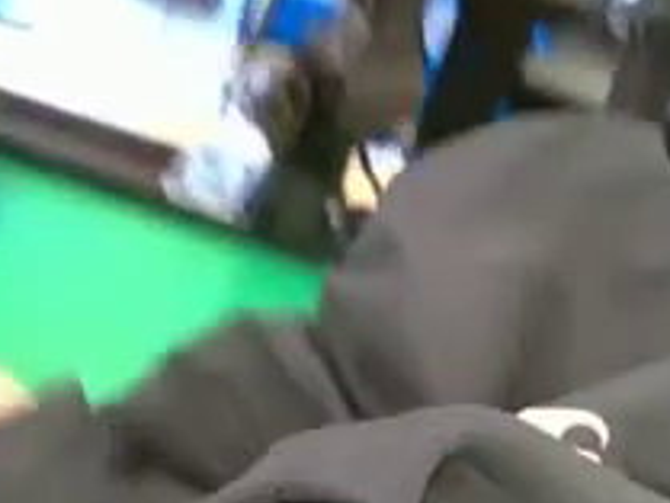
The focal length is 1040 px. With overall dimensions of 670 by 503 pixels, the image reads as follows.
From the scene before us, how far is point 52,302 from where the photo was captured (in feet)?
1.99

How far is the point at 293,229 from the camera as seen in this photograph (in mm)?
704

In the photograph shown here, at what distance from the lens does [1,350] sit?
0.56 meters

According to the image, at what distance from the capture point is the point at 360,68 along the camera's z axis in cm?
63.1

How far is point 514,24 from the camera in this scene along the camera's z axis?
2.609ft

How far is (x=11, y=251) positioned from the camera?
63.7cm

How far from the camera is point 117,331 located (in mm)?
605

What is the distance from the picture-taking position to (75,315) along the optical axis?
60.5 centimetres
